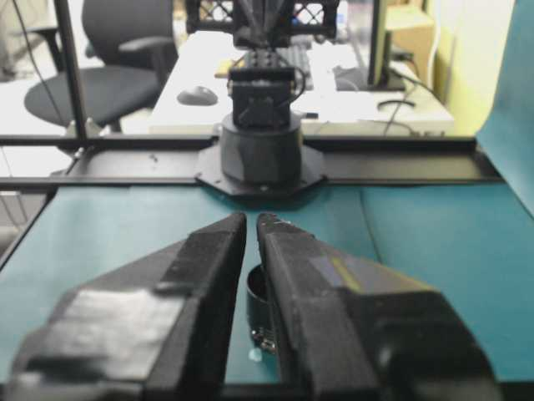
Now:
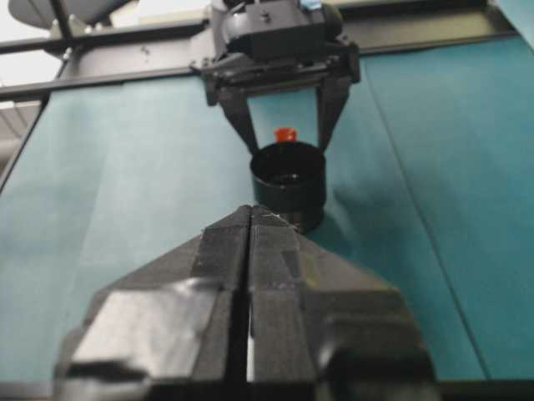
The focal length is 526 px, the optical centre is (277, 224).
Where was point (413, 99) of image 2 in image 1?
[404, 231]
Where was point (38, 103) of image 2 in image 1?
[44, 196]
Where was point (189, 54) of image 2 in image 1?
[196, 166]
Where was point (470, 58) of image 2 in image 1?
[459, 198]
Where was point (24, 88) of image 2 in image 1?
[33, 180]
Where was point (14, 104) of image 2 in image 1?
[18, 194]
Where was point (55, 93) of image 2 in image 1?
[62, 188]
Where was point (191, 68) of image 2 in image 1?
[196, 180]
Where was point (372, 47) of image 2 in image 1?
[365, 178]
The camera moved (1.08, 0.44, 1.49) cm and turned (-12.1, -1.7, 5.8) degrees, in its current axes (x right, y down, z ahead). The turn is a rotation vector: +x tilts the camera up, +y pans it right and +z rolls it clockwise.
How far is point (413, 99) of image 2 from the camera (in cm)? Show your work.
In image 1: (404, 231)
Lens distortion: small
Corrected for the turn = (404, 231) rotated by (12.1, 1.7, -5.8) degrees = (418, 104)
Parallax in x = 418 − 413 = 5 px, too small to triangulate
Depth by eye ≈ 68.5 cm
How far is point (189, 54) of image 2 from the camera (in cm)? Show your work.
In image 1: (196, 166)
Lens distortion: small
Corrected for the turn = (196, 166) rotated by (12.1, 1.7, -5.8) degrees = (197, 58)
Parallax in x = 197 − 189 = 8 px, too small to triangulate
Depth by eye ≈ 85.3 cm
